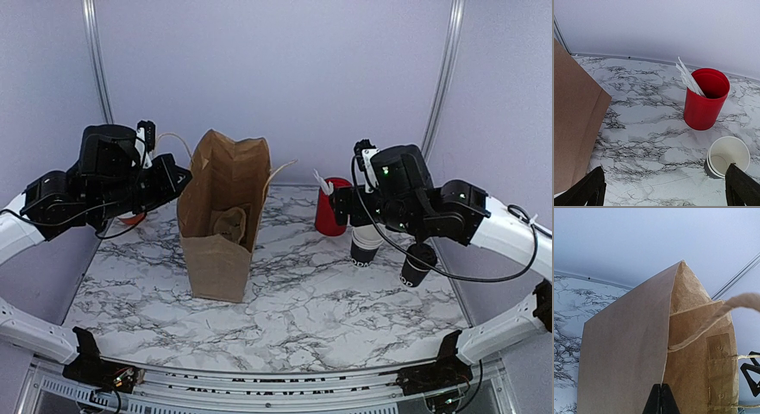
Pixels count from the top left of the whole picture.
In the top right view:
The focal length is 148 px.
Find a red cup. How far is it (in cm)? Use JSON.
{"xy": [706, 100], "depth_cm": 31.3}
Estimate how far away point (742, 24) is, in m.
0.415
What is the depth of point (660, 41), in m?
0.575
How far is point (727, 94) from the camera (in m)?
0.315
